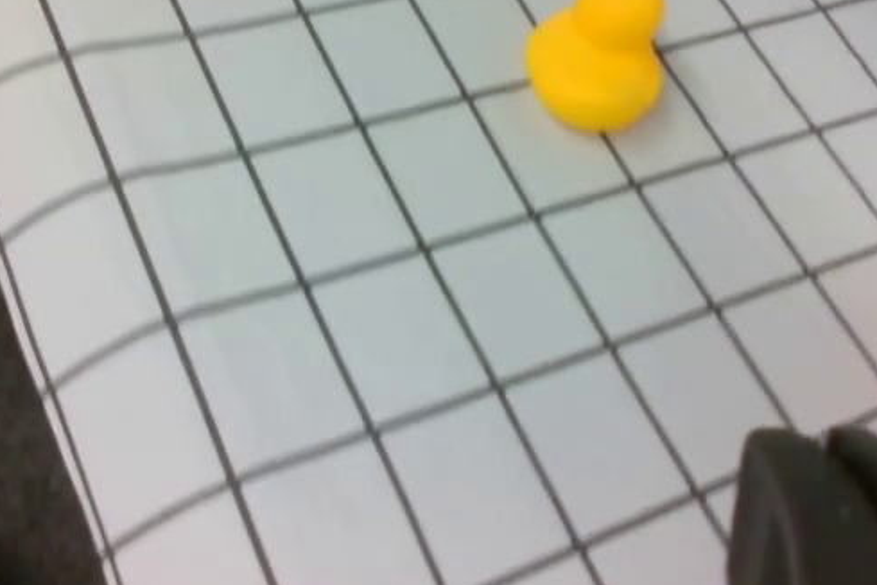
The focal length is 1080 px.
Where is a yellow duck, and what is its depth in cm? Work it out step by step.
Position in the image: (592, 60)
Edges: (528, 48), (651, 48)
Size in the image = 651 − 528 = 123 px
Physical size ≈ 3.9 cm
Distance = focal length × physical size / size in the image = 1080 × 3.9 / 123 = 34.2 cm
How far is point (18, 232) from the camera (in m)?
0.298
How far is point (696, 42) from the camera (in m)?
0.390
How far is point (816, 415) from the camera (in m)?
0.316
